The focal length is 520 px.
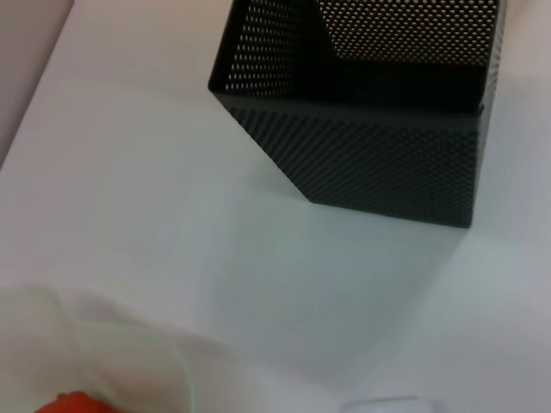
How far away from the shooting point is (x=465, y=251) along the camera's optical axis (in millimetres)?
212

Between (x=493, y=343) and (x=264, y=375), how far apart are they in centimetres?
9.3

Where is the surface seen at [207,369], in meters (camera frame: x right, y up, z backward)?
(-0.028, -0.072, -0.237)

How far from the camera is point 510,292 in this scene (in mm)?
203

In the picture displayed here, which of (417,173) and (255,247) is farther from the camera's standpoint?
(255,247)

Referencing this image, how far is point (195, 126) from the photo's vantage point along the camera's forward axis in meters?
0.28

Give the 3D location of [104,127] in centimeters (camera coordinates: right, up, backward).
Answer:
(-9.3, 4.6, -29.7)

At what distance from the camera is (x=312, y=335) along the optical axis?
0.736 feet

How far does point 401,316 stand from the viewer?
214 millimetres

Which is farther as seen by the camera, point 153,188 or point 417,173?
point 153,188

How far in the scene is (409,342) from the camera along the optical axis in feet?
0.69

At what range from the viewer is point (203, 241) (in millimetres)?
255

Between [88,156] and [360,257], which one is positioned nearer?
[360,257]

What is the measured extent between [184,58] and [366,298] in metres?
0.17

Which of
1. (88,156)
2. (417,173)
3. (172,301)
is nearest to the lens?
(417,173)

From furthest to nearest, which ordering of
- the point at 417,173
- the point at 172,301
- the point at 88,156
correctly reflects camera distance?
1. the point at 88,156
2. the point at 172,301
3. the point at 417,173

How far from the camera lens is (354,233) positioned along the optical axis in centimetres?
23.0

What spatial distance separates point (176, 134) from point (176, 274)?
0.07m

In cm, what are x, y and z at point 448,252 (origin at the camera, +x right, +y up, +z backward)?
(7.3, -1.8, -21.5)

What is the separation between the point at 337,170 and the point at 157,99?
0.474ft

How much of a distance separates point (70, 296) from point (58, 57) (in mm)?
150

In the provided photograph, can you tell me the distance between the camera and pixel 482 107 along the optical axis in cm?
12.0

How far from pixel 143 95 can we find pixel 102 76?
0.113ft
